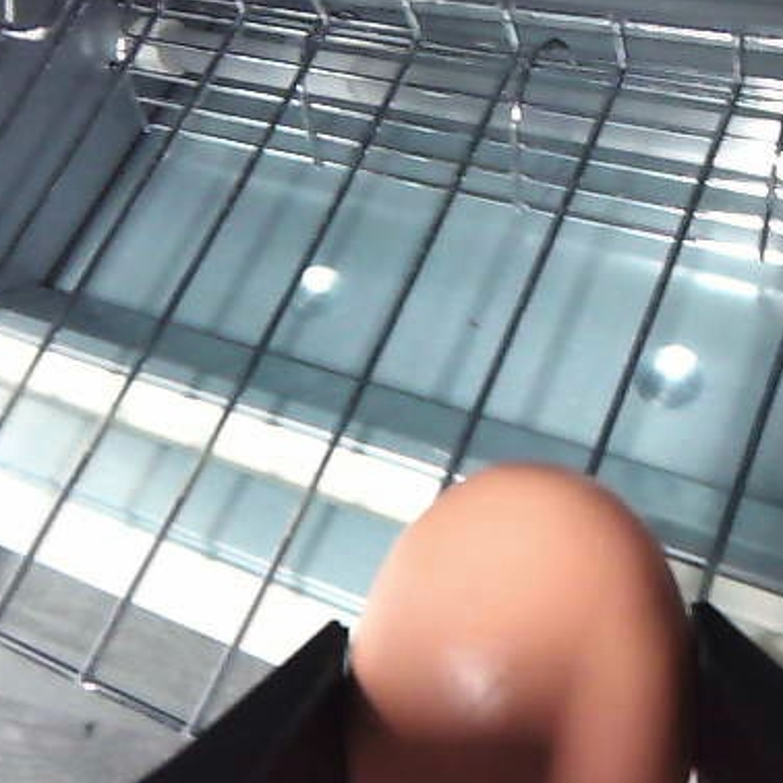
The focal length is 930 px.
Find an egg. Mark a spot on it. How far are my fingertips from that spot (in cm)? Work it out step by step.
Where the fingertips would meet: pixel (523, 643), depth: about 12.3 cm
Egg: pixel (520, 744), depth: about 9.4 cm
Forward = object depth - fingertip depth = 9.4 - 12.3 = -2.9 cm
Right of the fingertips: about 0.0 cm
Down from the fingertips: about 0.3 cm
Straight-line distance = sqrt(forward^2 + right^2 + down^2) = sqrt((-2.9)^2 + 0.0^2 + 0.3^2) = 2.9 cm
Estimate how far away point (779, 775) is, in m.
0.083
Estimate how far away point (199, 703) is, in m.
0.221
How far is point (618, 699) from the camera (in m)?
0.097
